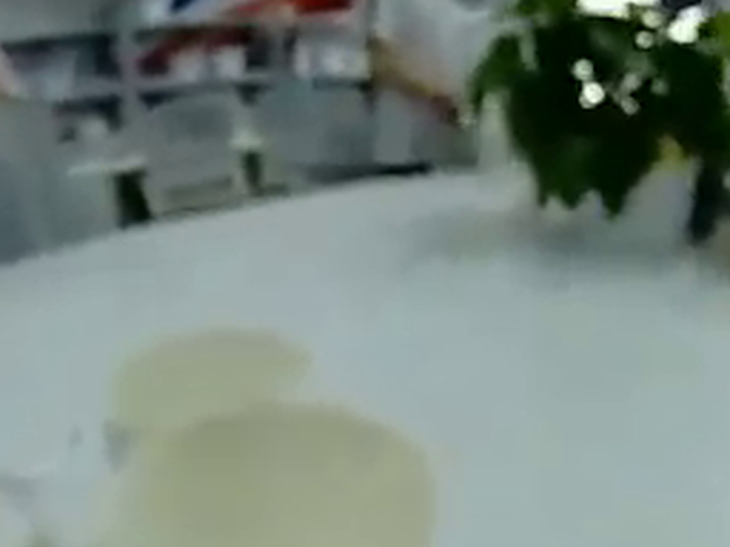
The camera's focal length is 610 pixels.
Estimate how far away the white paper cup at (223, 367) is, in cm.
20.6
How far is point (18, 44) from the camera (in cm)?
402.8
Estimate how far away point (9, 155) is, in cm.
79.9
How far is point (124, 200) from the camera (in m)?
2.553
